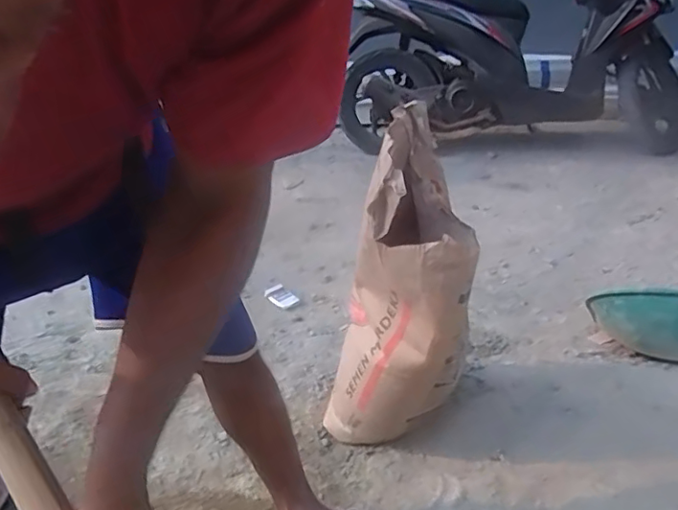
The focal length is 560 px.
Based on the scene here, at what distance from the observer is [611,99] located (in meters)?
2.379

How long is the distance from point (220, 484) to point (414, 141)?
0.799 meters

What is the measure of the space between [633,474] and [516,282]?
84.8 cm

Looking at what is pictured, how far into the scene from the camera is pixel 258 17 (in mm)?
280

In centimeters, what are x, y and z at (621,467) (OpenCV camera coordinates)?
(49.3, 37.1, 98.8)

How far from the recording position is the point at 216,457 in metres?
1.213

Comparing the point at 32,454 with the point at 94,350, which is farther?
the point at 94,350

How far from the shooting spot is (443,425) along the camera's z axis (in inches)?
47.65

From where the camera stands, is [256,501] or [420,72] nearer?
[256,501]

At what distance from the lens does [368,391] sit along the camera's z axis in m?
1.087

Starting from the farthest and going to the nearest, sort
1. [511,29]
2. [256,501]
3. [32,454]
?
[511,29], [256,501], [32,454]

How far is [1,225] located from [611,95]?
2.440 meters

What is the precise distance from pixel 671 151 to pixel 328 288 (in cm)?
168.4

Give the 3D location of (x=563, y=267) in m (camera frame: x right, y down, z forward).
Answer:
(0.719, 0.041, 1.809)

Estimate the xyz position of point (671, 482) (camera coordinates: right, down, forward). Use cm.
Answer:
(54.2, 37.1, 92.1)

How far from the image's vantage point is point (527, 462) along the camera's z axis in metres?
1.058

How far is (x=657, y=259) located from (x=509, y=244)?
0.480 metres

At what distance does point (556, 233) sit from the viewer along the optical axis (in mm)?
2029

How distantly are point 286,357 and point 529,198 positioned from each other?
1335 mm

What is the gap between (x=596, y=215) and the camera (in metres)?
2.111

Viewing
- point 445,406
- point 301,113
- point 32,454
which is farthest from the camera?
point 445,406

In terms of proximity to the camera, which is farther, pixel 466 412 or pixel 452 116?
pixel 452 116

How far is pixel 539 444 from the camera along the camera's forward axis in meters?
1.095
